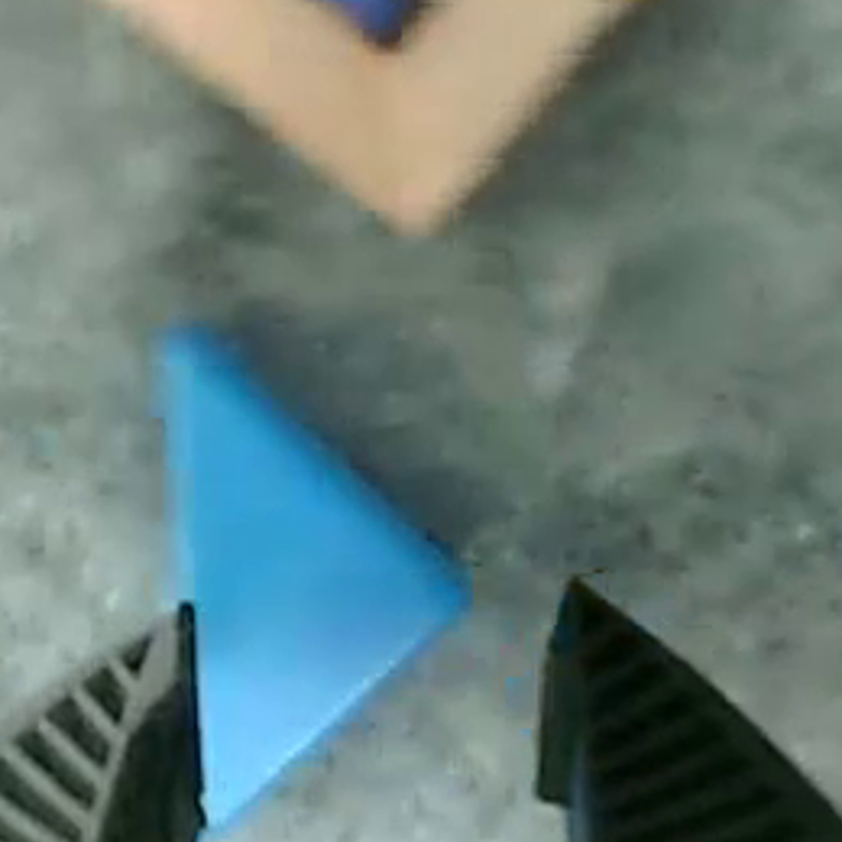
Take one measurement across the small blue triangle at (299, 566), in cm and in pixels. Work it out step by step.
True span ≈ 2.3 cm
Opposite edges: (176, 584), (439, 547)
Apparent span = √((439 − 176)² + (584 − 547)²) = 266 px
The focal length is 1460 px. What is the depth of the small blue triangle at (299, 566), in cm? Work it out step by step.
Distance from the camera = focal length × true span / apparent span = 1460 × 2.3 / 266 = 12.6 cm
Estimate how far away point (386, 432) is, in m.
0.132
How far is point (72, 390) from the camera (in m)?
0.134
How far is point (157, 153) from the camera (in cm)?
12.8
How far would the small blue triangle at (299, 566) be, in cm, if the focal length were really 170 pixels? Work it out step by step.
Distance from the camera = focal length × true span / apparent span = 170 × 2.3 / 266 = 1.5 cm
